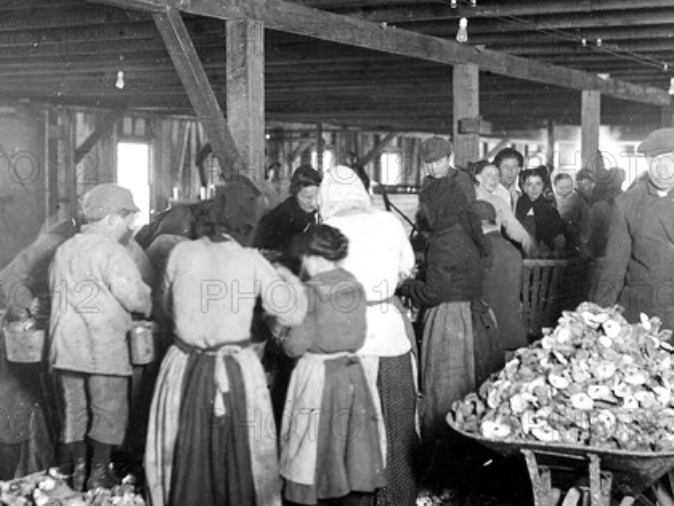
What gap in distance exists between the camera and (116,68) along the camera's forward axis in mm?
13408

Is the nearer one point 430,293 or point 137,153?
point 430,293

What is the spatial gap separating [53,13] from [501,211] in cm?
510

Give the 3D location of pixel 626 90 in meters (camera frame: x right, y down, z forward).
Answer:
(4.45, -2.49, 14.56)

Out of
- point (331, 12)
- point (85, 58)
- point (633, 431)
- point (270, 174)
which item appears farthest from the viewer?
point (270, 174)

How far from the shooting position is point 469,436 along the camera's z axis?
15.2 feet

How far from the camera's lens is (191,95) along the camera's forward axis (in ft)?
23.2

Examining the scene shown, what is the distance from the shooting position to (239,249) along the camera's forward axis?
15.2 ft

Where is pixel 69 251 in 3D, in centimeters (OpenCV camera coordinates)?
(-140, -1, 505)

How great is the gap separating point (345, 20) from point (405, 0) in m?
0.75

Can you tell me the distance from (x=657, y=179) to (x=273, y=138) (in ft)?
66.3

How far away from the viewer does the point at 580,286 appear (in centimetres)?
905

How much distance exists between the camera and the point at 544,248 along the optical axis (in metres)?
9.56

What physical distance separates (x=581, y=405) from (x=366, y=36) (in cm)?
522

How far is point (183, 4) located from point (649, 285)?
12.4ft

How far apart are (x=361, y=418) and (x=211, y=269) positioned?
3.99ft

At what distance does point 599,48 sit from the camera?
11.0m

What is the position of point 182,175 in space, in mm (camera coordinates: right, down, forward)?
(-3945, -1965, 24435)

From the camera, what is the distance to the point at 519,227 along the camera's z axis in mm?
7495

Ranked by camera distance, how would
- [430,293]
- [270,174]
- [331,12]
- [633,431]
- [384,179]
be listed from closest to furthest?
[633,431] < [430,293] < [331,12] < [270,174] < [384,179]

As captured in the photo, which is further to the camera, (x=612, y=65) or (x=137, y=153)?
(x=137, y=153)

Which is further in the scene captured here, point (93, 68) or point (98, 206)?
point (93, 68)

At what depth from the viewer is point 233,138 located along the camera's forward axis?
7270 mm
